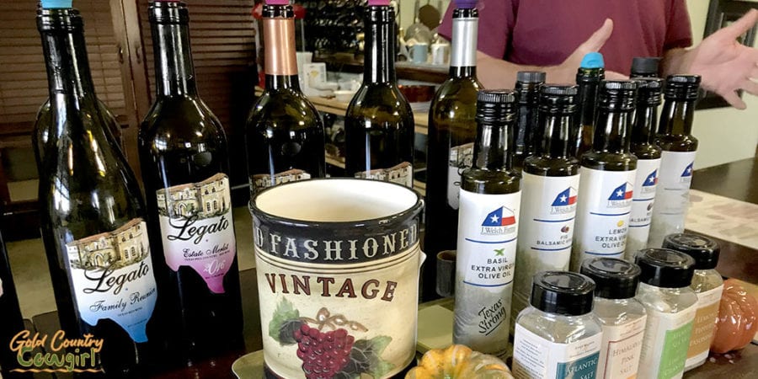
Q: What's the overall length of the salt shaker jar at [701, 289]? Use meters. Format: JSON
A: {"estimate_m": 0.112}
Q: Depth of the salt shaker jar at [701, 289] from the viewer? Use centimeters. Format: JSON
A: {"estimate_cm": 61.4}
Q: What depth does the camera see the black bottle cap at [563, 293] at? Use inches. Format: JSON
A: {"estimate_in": 20.2}
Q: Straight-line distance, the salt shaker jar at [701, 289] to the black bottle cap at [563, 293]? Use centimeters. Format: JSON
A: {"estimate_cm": 18.0}
